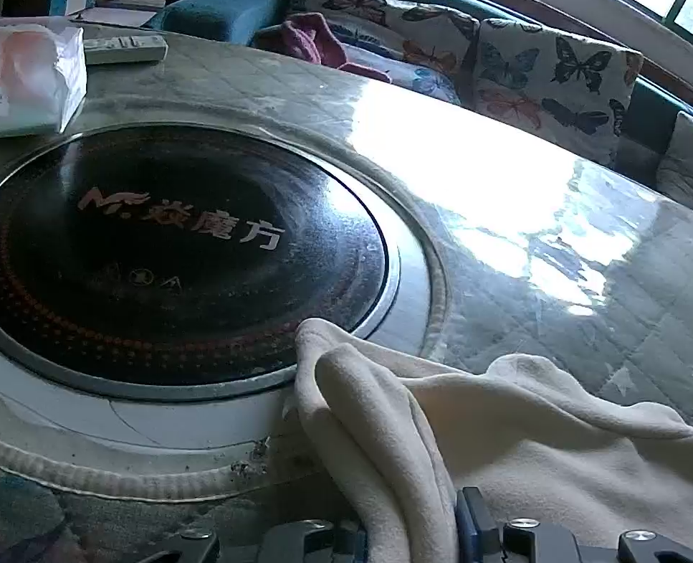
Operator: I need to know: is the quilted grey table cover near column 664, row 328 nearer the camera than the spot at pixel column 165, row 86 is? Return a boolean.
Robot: True
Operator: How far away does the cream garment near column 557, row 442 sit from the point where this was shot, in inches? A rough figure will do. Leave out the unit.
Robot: 7
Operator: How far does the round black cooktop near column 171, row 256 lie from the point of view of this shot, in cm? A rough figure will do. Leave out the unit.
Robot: 25
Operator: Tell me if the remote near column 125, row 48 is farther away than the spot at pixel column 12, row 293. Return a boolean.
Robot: True
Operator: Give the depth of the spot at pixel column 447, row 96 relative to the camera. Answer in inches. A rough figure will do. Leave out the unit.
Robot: 63
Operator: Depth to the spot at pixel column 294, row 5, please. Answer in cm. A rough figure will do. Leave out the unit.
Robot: 164
